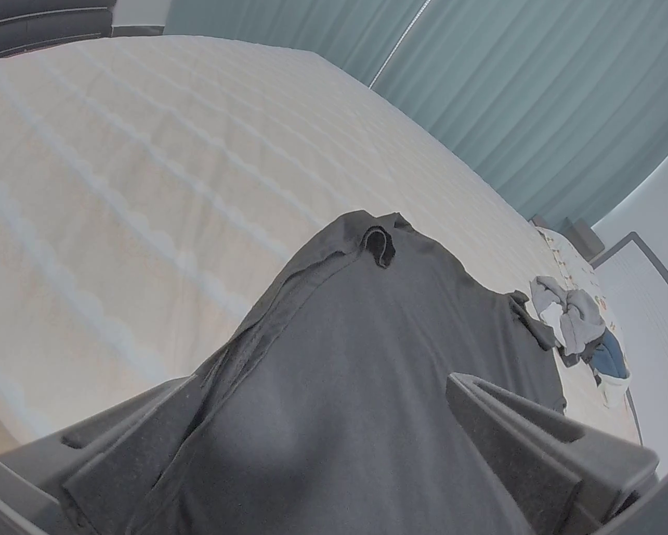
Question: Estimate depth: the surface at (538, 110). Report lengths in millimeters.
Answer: About 1122 mm.

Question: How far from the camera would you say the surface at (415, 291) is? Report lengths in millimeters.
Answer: About 324 mm.

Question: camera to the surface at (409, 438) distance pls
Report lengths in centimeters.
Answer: About 20.3 cm.

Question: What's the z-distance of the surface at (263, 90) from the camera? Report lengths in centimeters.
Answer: About 46.2 cm.

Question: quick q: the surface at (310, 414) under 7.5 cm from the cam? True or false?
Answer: False.

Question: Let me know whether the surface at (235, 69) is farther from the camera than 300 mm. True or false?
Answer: True.

